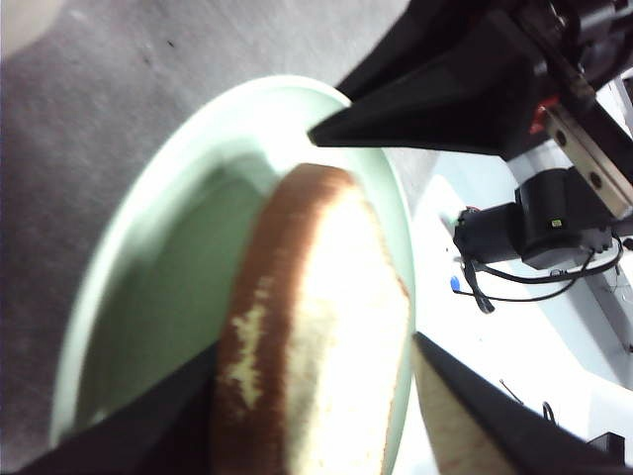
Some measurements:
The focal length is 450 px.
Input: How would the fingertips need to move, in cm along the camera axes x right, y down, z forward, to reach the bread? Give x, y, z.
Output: (-0.3, -0.9, -2.9)
